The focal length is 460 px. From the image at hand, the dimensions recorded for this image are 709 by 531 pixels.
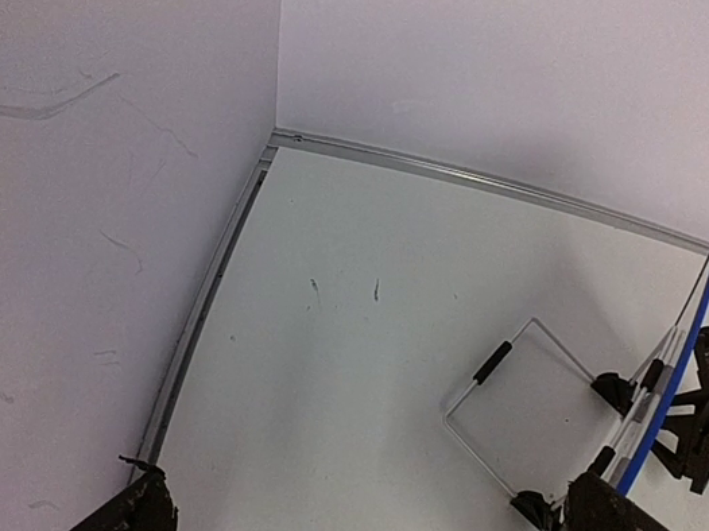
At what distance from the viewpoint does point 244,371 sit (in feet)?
1.297

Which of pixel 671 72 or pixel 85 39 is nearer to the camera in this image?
pixel 85 39

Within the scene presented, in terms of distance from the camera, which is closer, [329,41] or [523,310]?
[523,310]

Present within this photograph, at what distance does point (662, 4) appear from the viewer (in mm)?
380

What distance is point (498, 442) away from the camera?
1.244 feet

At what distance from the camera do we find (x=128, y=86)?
0.240 metres

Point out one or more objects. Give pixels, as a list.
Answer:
- wire stand (492, 363)

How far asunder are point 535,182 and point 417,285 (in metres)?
0.283

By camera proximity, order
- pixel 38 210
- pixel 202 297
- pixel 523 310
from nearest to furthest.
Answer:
pixel 38 210, pixel 202 297, pixel 523 310

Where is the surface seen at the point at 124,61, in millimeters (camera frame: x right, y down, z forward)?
(-134, -118, 226)

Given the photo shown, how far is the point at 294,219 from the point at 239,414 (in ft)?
0.752

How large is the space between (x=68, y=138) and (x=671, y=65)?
2.003 ft

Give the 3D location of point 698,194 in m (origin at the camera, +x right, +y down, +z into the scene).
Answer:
(0.529, -0.111, 0.564)

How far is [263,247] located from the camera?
1.578 feet

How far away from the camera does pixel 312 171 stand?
1.835 feet

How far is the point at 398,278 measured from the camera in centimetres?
47.7

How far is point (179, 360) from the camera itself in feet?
1.287

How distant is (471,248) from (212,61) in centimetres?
33.9
